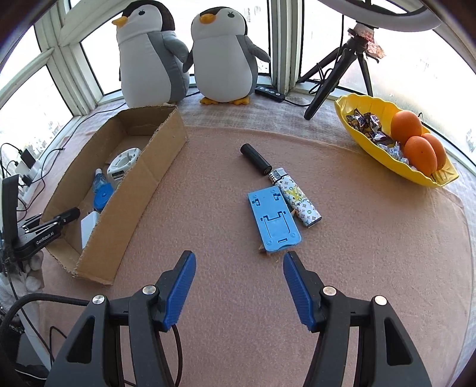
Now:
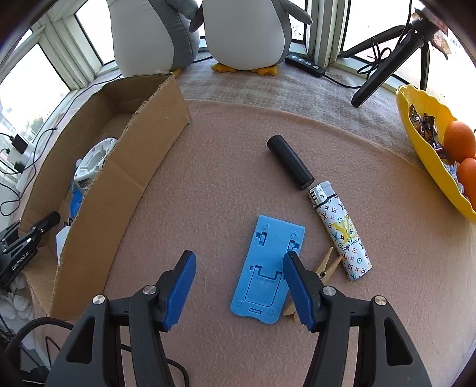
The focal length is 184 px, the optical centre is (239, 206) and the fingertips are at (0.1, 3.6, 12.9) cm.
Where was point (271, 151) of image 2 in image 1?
[243, 154]
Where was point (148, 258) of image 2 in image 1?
[161, 228]
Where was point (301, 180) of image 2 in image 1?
[262, 168]
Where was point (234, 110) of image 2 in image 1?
[218, 131]
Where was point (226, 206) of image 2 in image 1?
[215, 189]
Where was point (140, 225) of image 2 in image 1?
[155, 208]
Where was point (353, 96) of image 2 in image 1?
[305, 111]
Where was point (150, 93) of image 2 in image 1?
[162, 119]
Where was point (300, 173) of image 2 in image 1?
[262, 164]
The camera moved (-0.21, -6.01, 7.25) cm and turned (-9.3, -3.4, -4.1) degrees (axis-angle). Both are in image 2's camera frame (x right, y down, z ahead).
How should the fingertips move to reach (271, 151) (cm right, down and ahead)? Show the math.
Match in image 1: (243, 154)
Lens distortion: small
With the camera's turn undone = (243, 154) rotated by (9.3, 3.4, 4.1) degrees = (260, 120)
Parallax in y = 120 − 151 = -31 px
Pixels from centre = 120 − 206 = -86 px
Depth = (focal length × move down − pixels from centre × move ahead) ÷ parallax = (184 × (-6.01) − (-86) × 7.25) ÷ (-31) = (-1105.84 − (-623.5)) ÷ (-31) = -482.34 ÷ (-31) = 15.6 cm
Right of the camera ≈ 2.9 cm
Down from the camera ≈ -5.0 cm
Offset = (right, down, depth) − fingertips = (2.9, -5.0, 15.6) − (0.1, 3.6, 12.9) = (2.8, -8.6, 2.7) cm
Is that point where the fingertips would close? no
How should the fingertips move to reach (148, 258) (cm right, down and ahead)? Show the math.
Match in image 1: (161, 228)
Lens distortion: too large to triangulate
Estimated depth ≈ 14.3 cm
Right of the camera ≈ -8.0 cm
Down from the camera ≈ 4.5 cm
Offset = (right, down, depth) − fingertips = (-8.0, 4.5, 14.3) − (0.1, 3.6, 12.9) = (-8.1, 0.9, 1.4) cm
Is that point where the fingertips would close? no
